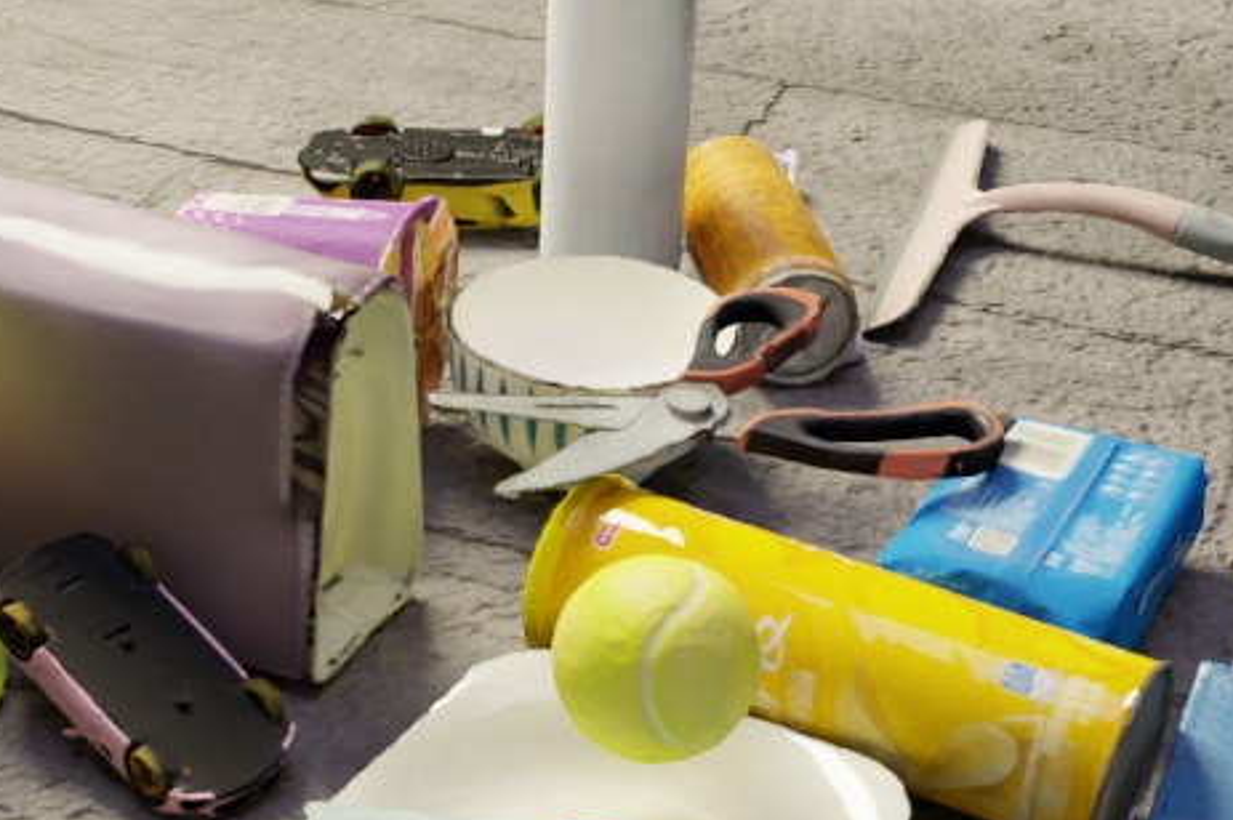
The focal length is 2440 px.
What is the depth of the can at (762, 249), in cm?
110.4
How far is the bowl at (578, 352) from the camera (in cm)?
98.0
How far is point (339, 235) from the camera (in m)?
0.921
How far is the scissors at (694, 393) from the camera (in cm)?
89.4
